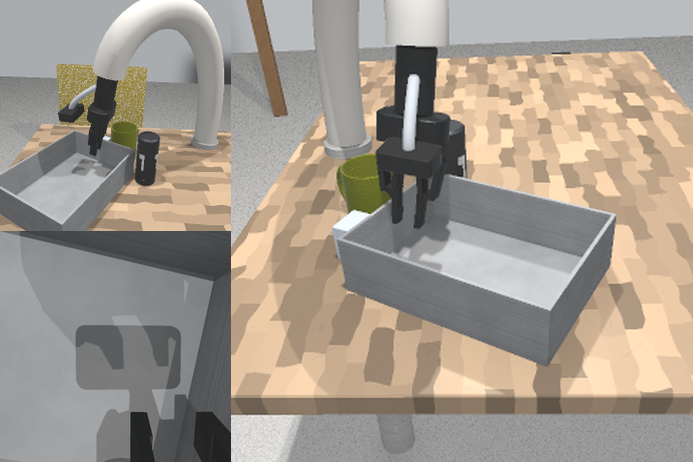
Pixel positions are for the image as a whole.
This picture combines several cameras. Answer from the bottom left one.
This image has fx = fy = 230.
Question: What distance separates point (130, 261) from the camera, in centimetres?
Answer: Its depth is about 15.6 centimetres.

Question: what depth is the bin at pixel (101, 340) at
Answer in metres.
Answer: Somewhere near 0.158 metres.

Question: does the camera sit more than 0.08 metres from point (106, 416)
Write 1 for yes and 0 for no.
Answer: 1

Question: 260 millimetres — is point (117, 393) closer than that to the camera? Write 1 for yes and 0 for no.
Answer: 1

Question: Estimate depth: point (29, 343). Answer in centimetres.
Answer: 15.5 centimetres from the camera.

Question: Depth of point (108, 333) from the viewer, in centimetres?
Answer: Around 15.8 centimetres.

